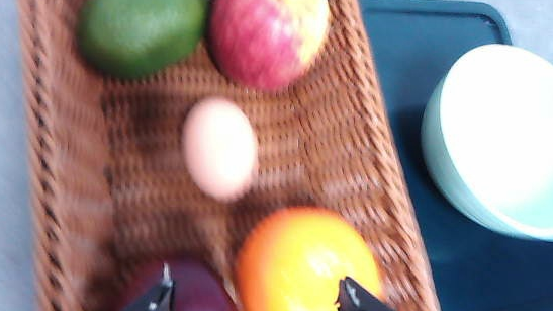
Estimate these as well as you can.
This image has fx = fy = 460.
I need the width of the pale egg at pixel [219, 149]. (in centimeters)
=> 4.3 centimeters
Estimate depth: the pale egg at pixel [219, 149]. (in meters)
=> 0.258 meters
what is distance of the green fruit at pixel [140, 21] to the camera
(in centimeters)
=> 24.9 centimeters
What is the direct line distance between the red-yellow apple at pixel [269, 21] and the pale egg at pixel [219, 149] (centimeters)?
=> 7.6 centimeters
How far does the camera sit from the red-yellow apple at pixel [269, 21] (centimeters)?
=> 25.6 centimeters
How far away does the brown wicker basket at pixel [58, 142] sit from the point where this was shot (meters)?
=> 0.221 meters
